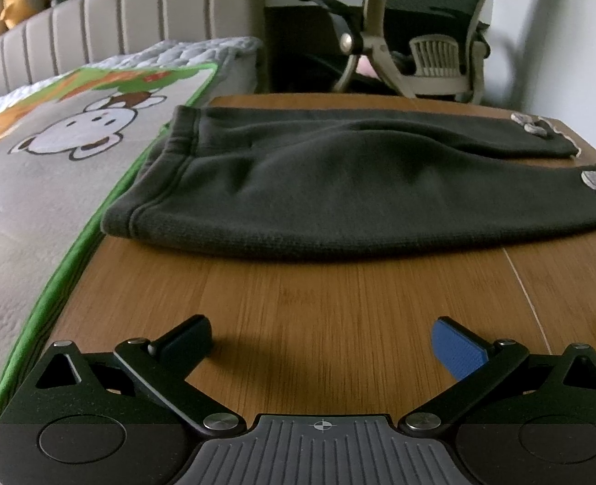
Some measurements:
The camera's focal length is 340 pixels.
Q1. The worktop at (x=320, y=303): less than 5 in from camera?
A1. No

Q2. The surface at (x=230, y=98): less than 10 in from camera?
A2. No

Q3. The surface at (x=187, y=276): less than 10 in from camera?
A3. Yes

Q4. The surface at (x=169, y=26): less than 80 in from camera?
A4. Yes

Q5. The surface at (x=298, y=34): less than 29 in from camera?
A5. No

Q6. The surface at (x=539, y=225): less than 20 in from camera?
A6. Yes

